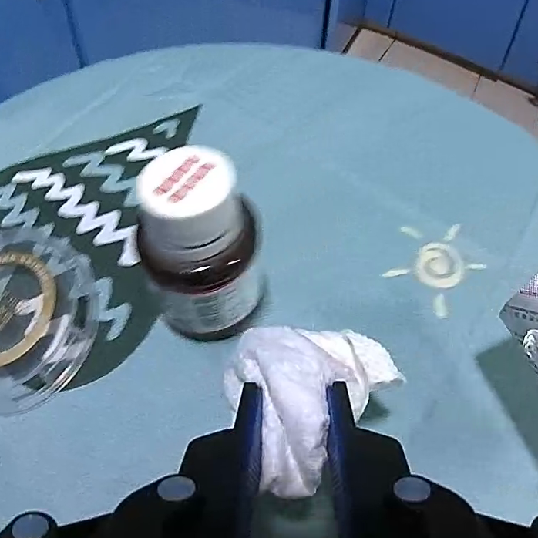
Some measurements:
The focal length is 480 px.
Which horizontal direction in the camera image points from the white tissue toward the small white cap located at (190, 211): right or left?

left

To carry the small white cap located at (190, 211) over to the white tissue, should the arm head toward the right side of the frame?

yes

